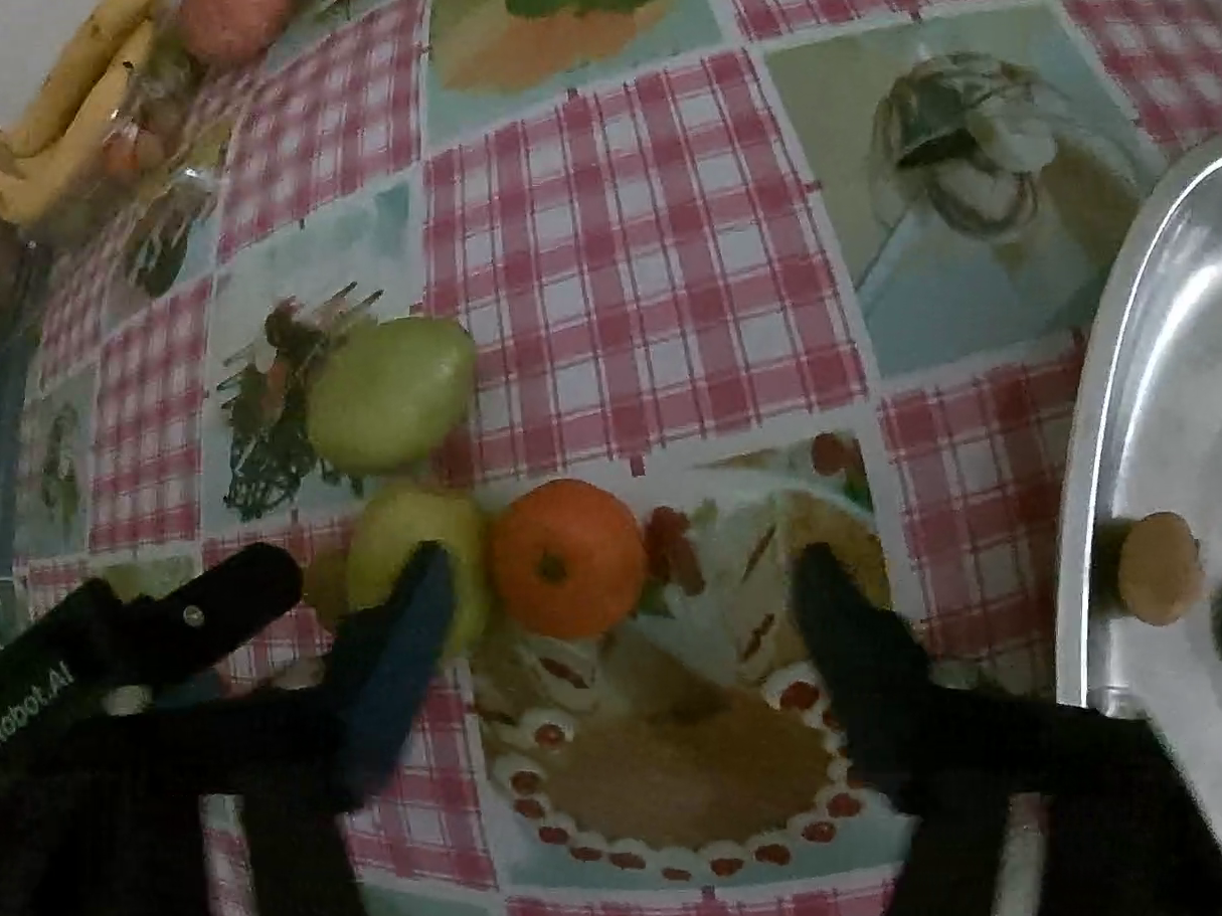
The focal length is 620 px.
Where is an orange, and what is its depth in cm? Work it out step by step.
Location: (567, 555)
Edge pixels: (557, 479), (578, 640)
Size in pixels = √((578 - 557)² + (640 - 479)²) = 162 px
Real size ≈ 3.6 cm
Distance from the camera = focal length · real size / size in pixels = 620 · 3.6 / 162 = 13.8 cm
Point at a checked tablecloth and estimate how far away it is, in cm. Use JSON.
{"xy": [623, 266], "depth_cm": 17.4}
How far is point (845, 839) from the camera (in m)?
0.117
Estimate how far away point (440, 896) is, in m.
0.140
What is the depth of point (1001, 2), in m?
0.156
